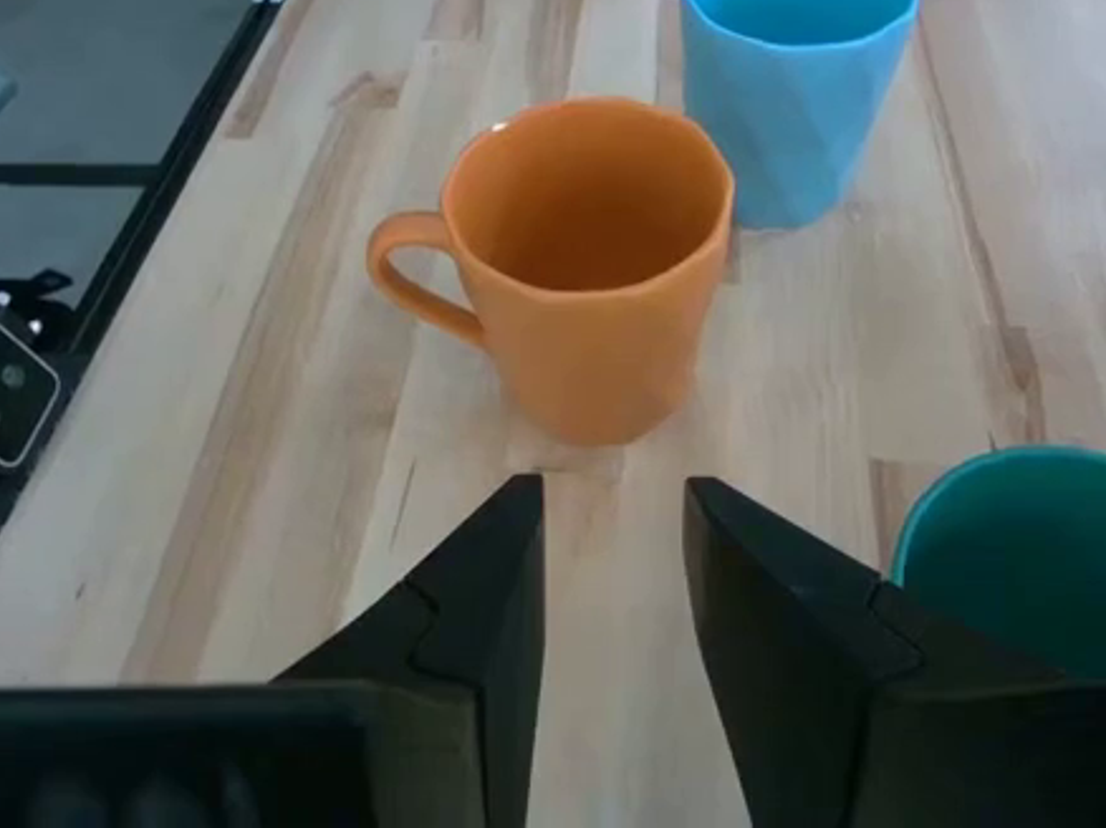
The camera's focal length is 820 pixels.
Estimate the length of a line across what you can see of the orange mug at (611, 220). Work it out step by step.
Real size ≈ 9.9 cm
Edge pixels: (492, 358), (696, 124)
Apparent size = √((696 - 492)² + (358 - 124)²) = 310 px
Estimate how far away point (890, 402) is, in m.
0.305
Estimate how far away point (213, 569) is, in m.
0.288
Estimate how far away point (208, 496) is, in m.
0.305
